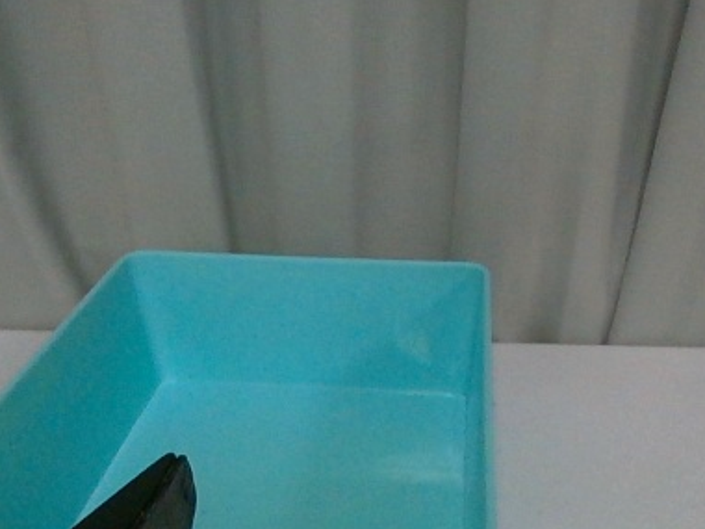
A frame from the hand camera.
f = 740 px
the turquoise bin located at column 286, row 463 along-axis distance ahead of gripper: 0.27 m
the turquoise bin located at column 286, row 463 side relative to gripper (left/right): left
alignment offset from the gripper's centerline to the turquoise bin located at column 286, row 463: 0.09 m left, then 0.25 m down
